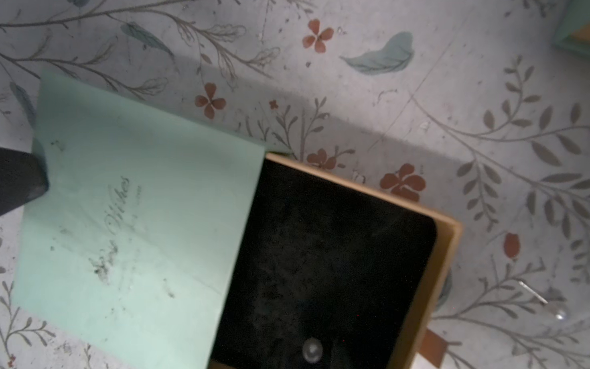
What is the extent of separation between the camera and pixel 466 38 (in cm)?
10.3

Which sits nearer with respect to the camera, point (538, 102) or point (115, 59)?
point (538, 102)

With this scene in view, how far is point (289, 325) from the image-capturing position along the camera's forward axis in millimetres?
106

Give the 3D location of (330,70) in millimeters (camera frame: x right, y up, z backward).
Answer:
(15, 45, -116)

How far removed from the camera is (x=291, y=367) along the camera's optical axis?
10.5 centimetres

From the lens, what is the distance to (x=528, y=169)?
0.328 ft

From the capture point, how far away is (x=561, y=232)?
0.322 ft

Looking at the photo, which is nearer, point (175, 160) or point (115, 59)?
point (175, 160)

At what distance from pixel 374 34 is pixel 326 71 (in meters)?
0.02

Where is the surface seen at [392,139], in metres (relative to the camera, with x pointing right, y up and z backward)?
(0.041, 0.017, -0.112)

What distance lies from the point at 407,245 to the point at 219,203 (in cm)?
6.8

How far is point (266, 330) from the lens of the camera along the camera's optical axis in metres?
0.11

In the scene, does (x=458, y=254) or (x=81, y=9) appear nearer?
(x=458, y=254)

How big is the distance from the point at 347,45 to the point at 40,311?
0.16 meters

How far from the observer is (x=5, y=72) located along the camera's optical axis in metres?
0.16

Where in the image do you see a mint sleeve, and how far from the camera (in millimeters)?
(134,231), 101 millimeters

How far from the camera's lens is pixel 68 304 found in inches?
4.34
